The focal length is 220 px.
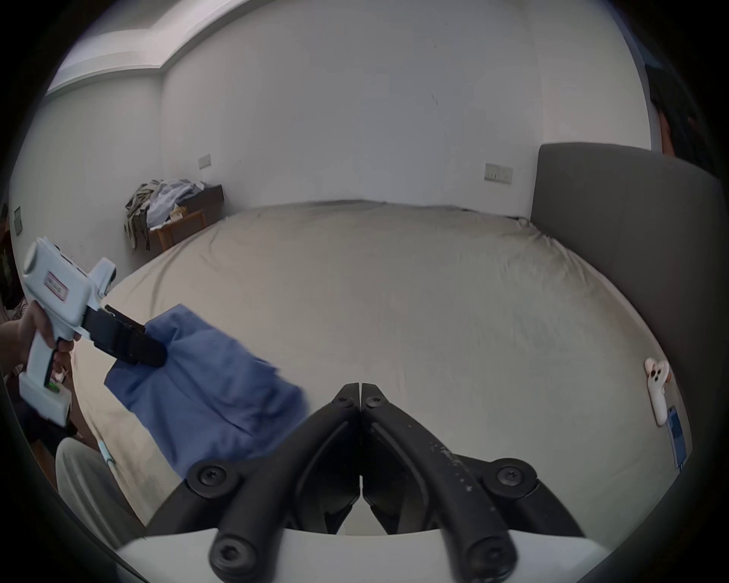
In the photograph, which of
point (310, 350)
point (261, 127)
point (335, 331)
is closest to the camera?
point (310, 350)

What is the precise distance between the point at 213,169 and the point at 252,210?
612 millimetres

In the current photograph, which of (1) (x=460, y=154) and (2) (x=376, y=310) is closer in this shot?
(2) (x=376, y=310)

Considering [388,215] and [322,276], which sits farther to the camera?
[388,215]

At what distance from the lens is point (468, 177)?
3.376ft

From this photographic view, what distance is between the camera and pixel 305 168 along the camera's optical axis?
1205mm

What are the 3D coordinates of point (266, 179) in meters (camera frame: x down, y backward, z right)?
(-0.796, -1.289, -0.694)

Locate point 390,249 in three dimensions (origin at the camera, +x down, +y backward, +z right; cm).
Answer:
(-12.4, -60.9, 7.5)

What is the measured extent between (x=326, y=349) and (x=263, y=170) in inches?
58.48

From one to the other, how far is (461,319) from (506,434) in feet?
0.684

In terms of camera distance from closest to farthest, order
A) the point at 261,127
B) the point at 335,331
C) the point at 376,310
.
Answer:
the point at 335,331, the point at 376,310, the point at 261,127

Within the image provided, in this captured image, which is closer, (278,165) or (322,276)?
(322,276)

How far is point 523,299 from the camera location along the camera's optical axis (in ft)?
1.280

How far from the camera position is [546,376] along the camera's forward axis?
0.756 ft

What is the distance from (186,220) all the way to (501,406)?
1.659 m

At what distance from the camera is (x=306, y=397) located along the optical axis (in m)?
0.239

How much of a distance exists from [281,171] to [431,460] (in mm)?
1584

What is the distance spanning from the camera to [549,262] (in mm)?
544

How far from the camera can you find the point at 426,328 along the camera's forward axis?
0.338 m

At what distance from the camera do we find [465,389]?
0.239 metres

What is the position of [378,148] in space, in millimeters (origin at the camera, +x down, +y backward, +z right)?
(-828, -1059, 79)

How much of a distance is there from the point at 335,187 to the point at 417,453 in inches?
54.96

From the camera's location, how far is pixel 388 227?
0.787 meters
